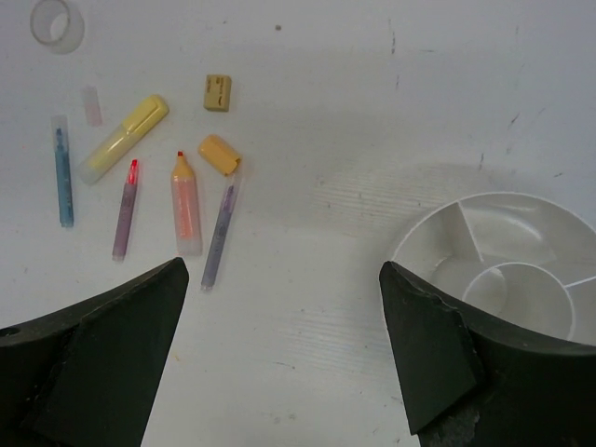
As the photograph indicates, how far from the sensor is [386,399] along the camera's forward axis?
33.5 centimetres

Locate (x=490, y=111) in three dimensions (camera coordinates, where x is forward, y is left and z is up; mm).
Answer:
(320, -170, 104)

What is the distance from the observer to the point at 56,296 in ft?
1.29

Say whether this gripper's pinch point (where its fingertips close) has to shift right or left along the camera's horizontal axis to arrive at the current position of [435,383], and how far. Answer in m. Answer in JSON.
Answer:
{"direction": "right", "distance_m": 0.042}

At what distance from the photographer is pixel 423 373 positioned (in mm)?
103

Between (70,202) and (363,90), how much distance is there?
0.33 meters

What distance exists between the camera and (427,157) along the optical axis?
0.33m

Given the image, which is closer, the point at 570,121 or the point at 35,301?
the point at 570,121

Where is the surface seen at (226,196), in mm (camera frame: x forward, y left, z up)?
(360, 71, 31)

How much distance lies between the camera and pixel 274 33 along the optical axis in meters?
0.35

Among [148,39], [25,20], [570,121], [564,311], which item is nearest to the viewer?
[564,311]

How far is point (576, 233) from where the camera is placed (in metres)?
0.23

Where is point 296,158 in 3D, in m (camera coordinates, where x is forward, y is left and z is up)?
(0.349, 0.002, 0.067)

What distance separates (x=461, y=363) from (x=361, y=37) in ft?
1.09

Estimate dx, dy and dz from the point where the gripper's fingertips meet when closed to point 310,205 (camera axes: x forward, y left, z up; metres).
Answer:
(0.198, -0.018, 0.039)

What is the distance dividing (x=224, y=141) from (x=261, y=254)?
11.8 cm

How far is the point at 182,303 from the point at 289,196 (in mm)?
218

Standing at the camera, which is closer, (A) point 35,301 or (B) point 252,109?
(B) point 252,109

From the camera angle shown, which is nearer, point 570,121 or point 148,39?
point 570,121

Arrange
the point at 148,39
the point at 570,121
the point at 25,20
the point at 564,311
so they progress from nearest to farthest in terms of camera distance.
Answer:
the point at 564,311, the point at 570,121, the point at 148,39, the point at 25,20

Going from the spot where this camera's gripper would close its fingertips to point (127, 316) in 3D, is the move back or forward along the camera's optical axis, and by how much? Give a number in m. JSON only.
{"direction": "back", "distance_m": 0.050}

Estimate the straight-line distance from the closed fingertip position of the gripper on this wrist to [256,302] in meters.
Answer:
0.22

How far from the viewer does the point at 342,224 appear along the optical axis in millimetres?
342

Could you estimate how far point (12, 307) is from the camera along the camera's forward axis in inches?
15.91

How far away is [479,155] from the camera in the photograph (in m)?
0.32

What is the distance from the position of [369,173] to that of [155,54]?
0.25 m

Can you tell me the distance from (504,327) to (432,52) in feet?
1.03
